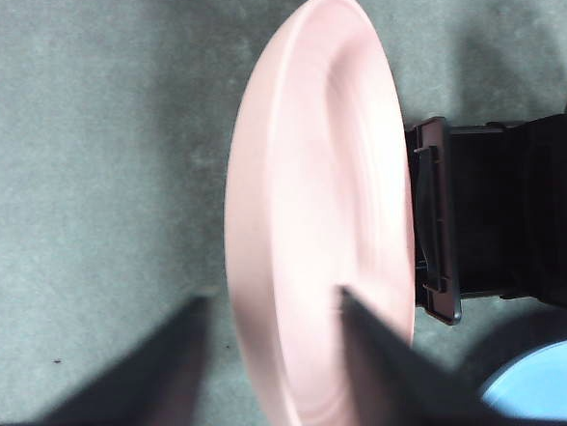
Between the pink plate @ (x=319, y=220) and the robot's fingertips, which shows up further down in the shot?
the robot's fingertips
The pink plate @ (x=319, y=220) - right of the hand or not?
yes
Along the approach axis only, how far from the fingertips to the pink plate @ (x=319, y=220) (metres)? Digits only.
0.099
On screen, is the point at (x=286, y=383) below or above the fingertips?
below
